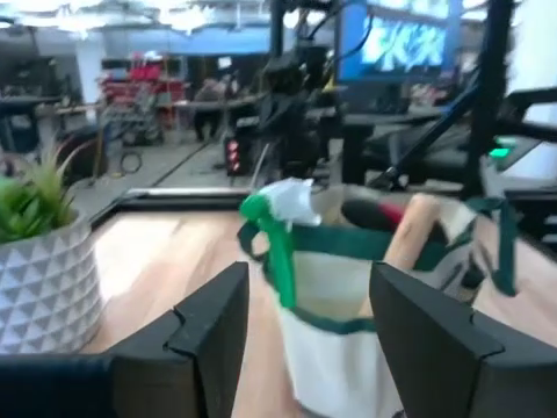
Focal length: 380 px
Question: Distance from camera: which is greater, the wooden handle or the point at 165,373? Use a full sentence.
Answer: Between the wooden handle and the point at 165,373, the more distant from the lens is the wooden handle.

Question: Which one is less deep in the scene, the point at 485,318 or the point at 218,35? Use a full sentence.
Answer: For the point at 485,318 versus the point at 218,35, closer to the camera is the point at 485,318.

